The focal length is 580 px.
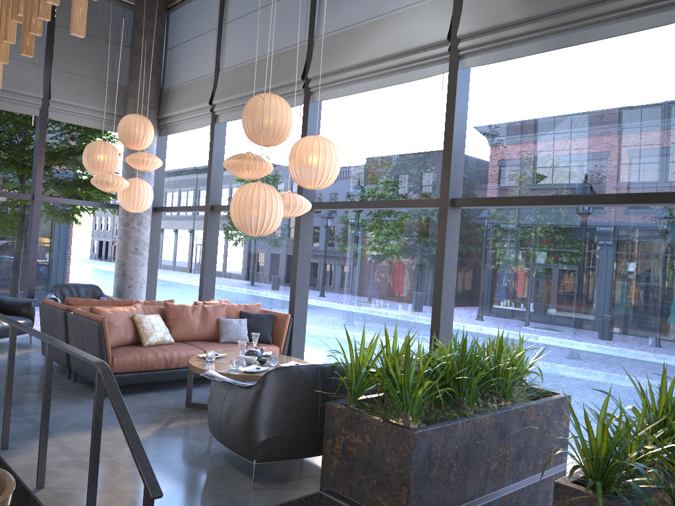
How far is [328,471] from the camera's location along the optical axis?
3.54m

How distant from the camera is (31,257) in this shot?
866 centimetres

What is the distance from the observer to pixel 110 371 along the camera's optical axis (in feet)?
9.06

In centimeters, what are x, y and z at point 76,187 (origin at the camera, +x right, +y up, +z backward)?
(-489, 123, -1097)

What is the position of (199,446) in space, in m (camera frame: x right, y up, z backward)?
(-1.00, -1.40, -4.22)

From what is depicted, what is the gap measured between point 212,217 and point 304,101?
2402 mm

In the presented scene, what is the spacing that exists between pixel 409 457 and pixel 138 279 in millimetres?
7114

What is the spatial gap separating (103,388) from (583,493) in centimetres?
220

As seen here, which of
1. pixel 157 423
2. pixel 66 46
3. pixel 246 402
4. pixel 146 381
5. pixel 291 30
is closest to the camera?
pixel 246 402

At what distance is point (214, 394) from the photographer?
12.9ft

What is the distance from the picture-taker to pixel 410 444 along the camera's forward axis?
10.2ft

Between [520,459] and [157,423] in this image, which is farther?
[157,423]

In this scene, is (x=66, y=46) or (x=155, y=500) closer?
(x=155, y=500)

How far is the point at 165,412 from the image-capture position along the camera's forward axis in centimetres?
500

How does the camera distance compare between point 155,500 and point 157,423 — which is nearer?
point 155,500

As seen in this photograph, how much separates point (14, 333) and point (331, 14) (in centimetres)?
468

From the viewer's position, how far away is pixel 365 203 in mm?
6069

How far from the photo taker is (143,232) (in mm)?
9263

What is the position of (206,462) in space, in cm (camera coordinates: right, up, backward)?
(-88, -140, -391)

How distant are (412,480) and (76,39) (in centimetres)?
861

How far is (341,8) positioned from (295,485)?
16.5 ft

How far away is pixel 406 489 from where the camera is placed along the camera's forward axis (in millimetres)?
3100

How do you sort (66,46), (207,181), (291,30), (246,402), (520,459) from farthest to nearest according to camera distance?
(66,46) → (207,181) → (291,30) → (520,459) → (246,402)
